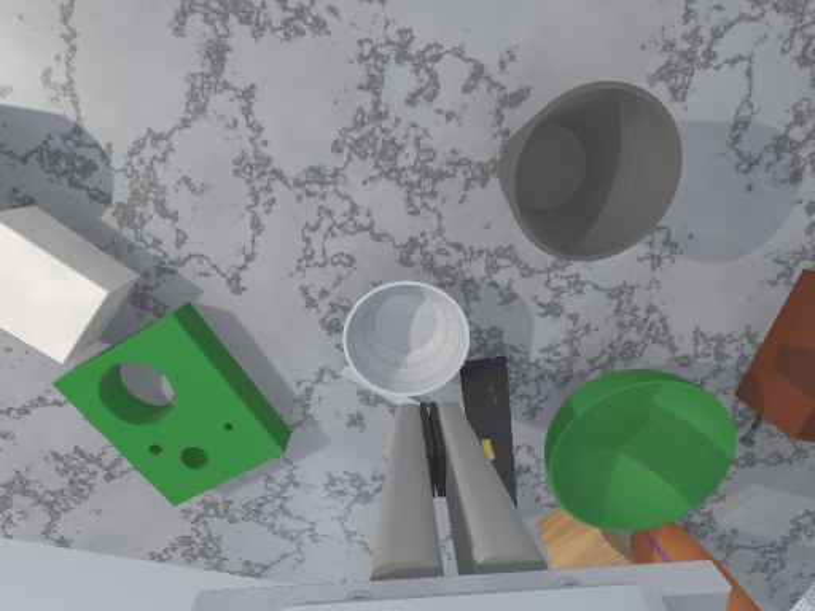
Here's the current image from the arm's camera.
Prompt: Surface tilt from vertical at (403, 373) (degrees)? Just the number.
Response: 31

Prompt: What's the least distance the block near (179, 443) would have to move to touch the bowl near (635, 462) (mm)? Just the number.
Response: 186

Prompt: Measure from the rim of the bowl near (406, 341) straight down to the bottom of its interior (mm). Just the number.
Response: 30

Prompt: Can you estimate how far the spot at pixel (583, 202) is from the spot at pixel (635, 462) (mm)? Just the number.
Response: 216

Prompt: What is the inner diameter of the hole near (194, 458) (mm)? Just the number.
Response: 21

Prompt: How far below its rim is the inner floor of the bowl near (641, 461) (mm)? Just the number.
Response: 49

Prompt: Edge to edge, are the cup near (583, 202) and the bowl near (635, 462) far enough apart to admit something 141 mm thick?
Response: No.

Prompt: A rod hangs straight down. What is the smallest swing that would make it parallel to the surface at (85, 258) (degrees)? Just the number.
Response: 0

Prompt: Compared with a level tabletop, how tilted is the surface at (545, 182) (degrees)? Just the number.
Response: 0

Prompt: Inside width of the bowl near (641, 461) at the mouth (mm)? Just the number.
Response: 121

